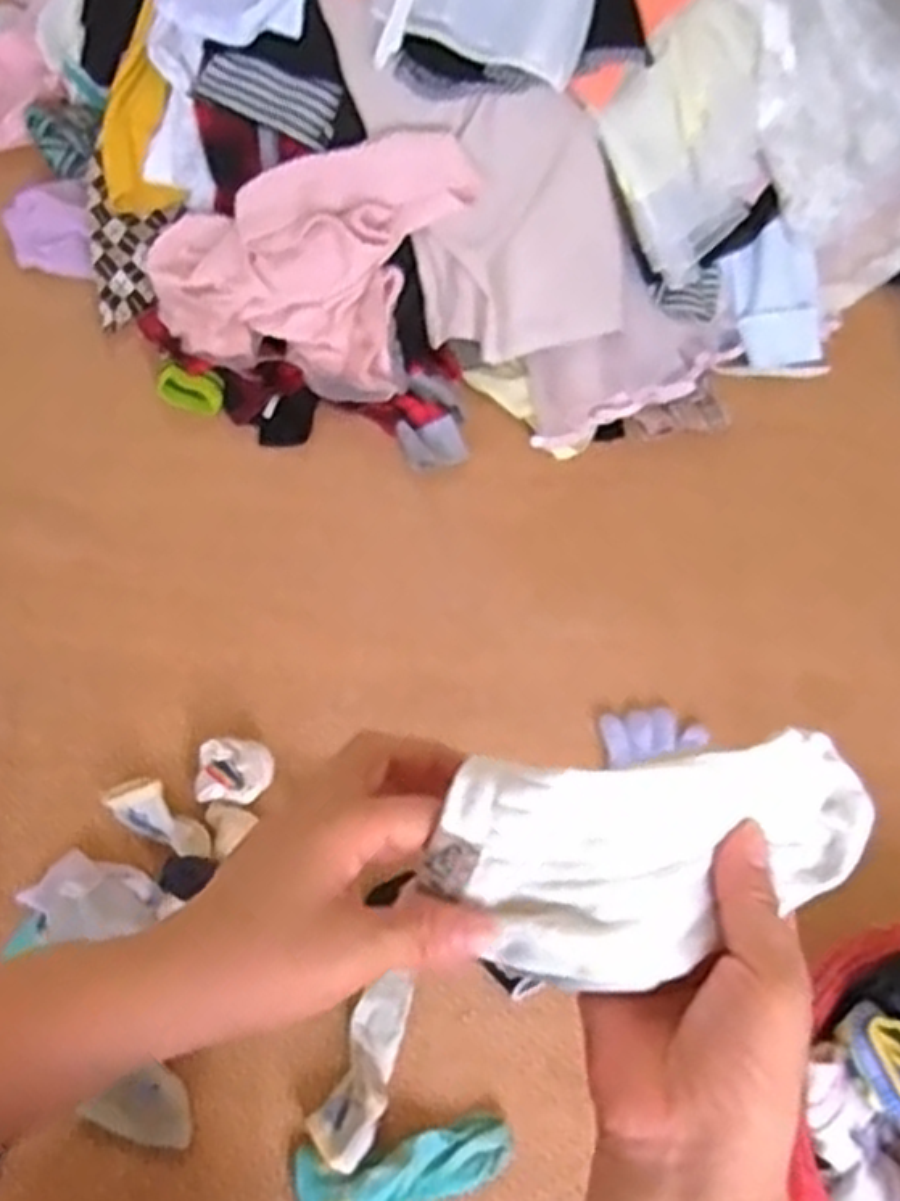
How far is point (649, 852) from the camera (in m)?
0.351
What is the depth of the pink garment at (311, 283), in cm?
106.3
